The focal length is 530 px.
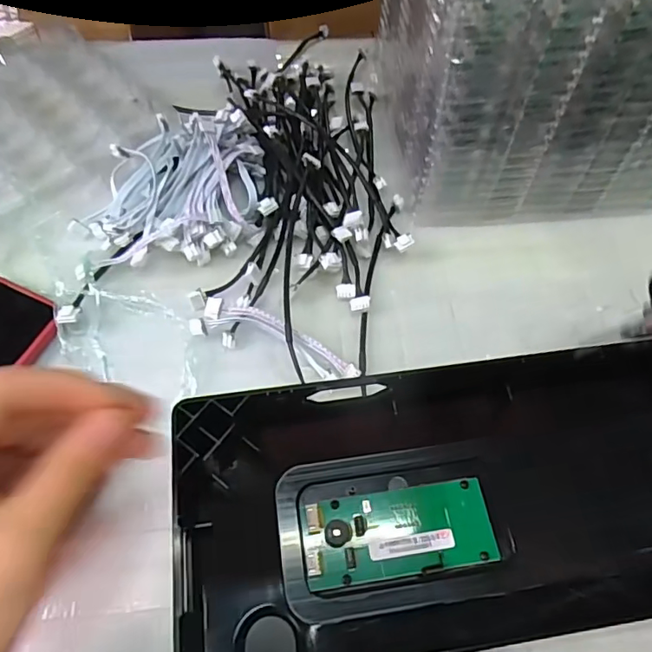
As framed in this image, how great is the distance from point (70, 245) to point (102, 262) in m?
0.033

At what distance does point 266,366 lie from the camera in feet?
1.188

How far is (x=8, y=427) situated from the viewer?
0.193 metres

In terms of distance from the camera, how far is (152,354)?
1.168 ft

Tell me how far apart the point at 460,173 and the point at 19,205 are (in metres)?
0.341

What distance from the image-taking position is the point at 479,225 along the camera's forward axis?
43.7cm

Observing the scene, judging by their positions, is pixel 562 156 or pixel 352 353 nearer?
pixel 352 353

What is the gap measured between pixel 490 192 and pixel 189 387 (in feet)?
0.898

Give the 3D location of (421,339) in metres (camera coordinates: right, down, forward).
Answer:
(0.069, 0.010, 0.379)

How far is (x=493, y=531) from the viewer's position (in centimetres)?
30.7

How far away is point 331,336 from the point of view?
37.8 centimetres

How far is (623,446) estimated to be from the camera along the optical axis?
33.7 centimetres

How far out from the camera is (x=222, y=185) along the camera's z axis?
16.01 inches

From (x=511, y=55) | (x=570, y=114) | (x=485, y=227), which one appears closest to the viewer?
(x=511, y=55)

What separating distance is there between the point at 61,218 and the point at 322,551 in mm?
311

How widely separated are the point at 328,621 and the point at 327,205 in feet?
0.917

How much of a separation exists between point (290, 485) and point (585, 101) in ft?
1.075

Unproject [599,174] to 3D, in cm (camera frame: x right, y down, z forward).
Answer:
(21.4, -11.8, 41.2)

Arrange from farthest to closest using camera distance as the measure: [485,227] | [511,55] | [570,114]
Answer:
[485,227] → [570,114] → [511,55]

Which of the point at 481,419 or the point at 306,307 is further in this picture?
the point at 306,307

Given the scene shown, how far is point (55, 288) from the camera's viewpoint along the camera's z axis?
0.381 metres

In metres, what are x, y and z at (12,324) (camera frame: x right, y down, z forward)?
(-0.224, -0.001, 0.377)
